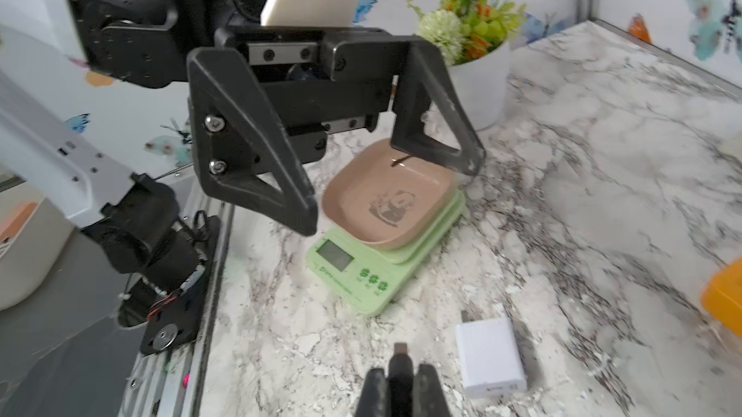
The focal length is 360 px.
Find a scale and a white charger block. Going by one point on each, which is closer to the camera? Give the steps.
Scale: at (365, 275), depth ≈ 40.1 cm
White charger block: at (487, 344), depth ≈ 30.9 cm
Compare the depths: 30.9 < 40.1
Answer: white charger block
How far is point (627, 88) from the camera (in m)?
0.517
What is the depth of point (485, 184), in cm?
46.7
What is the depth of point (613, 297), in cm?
33.0
